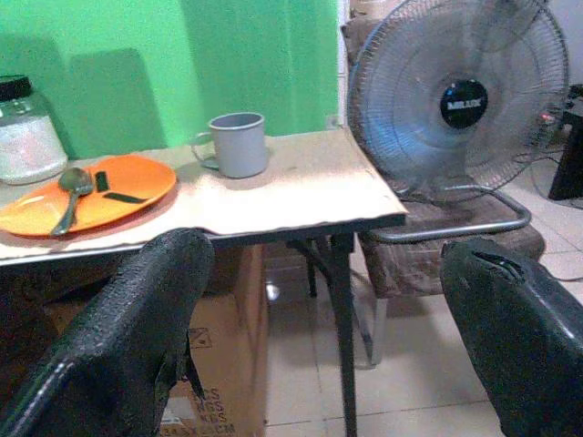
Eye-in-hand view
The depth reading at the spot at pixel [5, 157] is 58.2 cm.
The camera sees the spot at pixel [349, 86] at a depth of 80.4 cm.
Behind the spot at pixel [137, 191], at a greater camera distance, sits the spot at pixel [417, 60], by 17.9 cm.
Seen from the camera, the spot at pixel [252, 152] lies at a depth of 54.7 cm.
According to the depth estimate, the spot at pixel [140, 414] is 6.5 cm from the camera.
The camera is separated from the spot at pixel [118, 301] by 6.5 cm.
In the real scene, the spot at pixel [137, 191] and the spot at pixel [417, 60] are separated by 56.8 cm, point to point.
